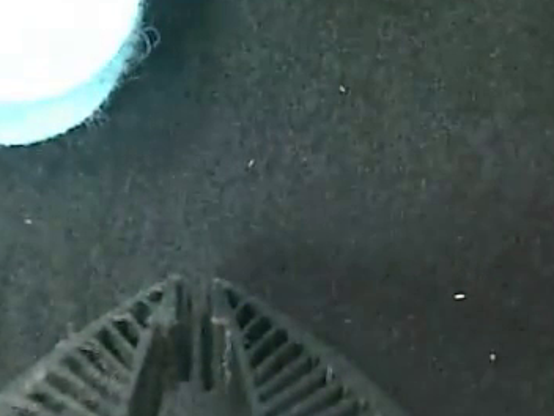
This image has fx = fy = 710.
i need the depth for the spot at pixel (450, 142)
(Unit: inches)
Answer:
5.3 in
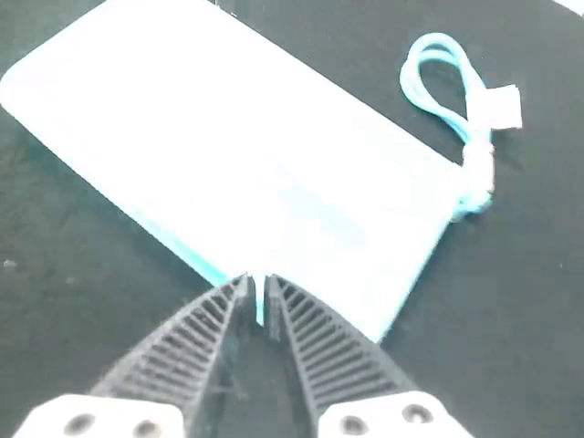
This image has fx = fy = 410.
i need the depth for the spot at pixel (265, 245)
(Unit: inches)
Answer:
7.2 in
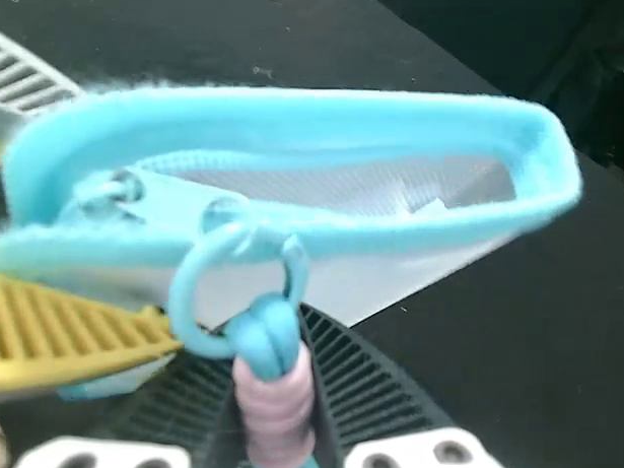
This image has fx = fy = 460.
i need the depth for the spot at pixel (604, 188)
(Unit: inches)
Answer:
14.8 in
